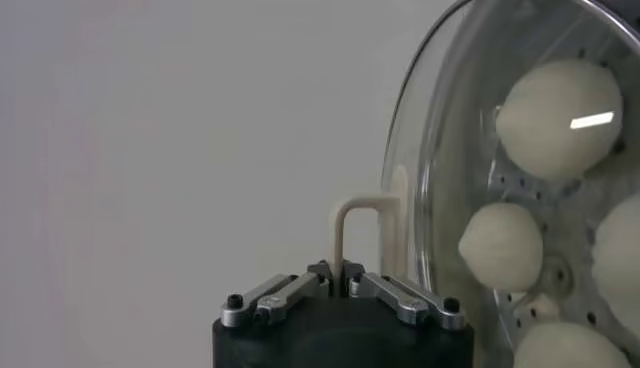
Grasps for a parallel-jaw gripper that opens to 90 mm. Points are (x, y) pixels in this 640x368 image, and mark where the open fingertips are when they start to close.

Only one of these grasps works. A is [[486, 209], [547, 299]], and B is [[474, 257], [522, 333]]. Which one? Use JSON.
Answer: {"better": "A", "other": "misses"}

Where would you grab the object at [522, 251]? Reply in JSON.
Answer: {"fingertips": [[488, 205], [552, 295]]}

